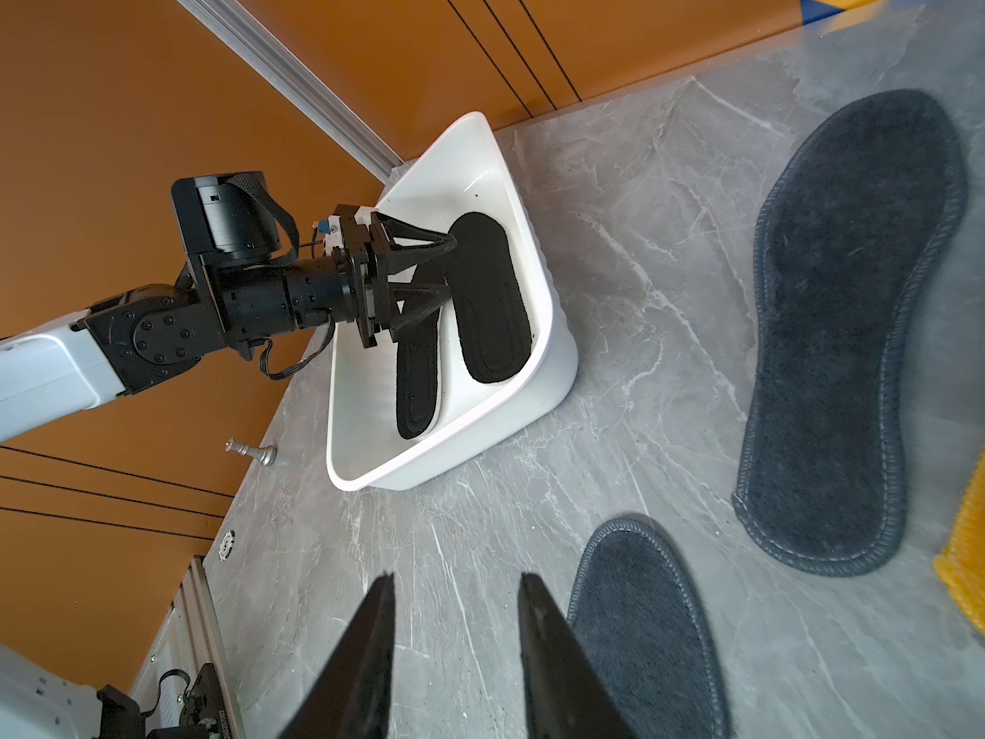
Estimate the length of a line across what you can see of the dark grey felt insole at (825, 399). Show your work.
True size ≈ 26.7 cm
Endpoints: (794, 567), (884, 92)
Apparent size = sqrt((884 - 794)^2 + (567 - 92)^2) = 483 px
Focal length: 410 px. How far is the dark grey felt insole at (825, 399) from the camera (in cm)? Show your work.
Depth = focal length * true size / apparent size = 410 * 26.7 / 483 = 22.7 cm
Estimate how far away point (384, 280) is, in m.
0.350
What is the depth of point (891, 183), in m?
0.231
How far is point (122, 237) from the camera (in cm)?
57.6
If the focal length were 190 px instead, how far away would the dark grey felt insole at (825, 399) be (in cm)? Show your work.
Depth = focal length * true size / apparent size = 190 * 26.7 / 483 = 10.5 cm
